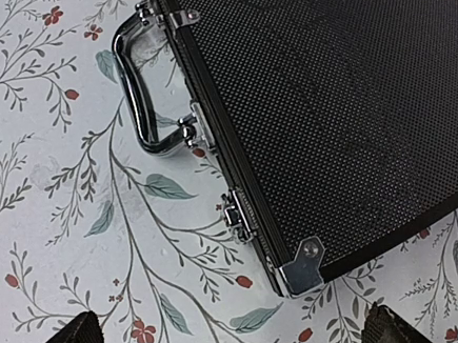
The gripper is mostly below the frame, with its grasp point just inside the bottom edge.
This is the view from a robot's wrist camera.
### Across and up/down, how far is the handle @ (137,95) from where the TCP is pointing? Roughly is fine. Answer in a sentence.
Jog 60 mm left and 22 mm up.

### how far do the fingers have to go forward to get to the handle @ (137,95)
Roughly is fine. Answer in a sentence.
I'd say 157 mm.

